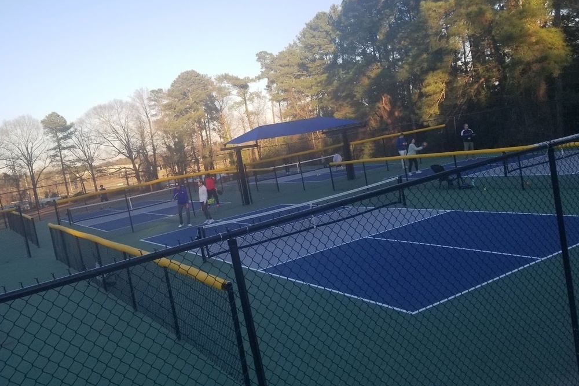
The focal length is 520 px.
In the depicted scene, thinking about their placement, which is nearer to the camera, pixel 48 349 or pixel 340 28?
pixel 48 349

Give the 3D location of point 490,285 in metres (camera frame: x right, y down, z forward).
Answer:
(2.61, 1.20, 6.80)

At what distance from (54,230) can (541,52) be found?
69.1ft

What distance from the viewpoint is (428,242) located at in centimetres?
1018

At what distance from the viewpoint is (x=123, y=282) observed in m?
8.67

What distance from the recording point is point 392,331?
6.04 meters

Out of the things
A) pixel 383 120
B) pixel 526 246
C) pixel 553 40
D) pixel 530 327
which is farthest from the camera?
pixel 383 120

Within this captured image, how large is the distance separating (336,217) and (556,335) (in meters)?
9.35

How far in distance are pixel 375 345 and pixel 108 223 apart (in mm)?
18919

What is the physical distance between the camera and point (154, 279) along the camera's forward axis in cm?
722

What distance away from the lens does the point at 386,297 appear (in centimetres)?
733

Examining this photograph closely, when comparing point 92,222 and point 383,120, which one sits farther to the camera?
point 383,120

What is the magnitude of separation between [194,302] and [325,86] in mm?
40469

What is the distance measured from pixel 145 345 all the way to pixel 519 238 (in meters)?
6.62

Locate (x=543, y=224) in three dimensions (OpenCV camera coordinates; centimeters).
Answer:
(492, 61, 1017)

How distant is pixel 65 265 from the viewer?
14195 mm

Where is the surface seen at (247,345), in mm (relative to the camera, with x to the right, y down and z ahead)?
(-499, 1808, 6180)

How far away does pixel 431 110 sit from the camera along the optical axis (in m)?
29.4

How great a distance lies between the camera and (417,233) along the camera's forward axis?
1095 centimetres

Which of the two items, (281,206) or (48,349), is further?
(281,206)

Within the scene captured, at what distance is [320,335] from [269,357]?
932 millimetres

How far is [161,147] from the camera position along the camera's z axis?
163ft

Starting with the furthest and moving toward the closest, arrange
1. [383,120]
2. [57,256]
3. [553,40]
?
1. [383,120]
2. [553,40]
3. [57,256]
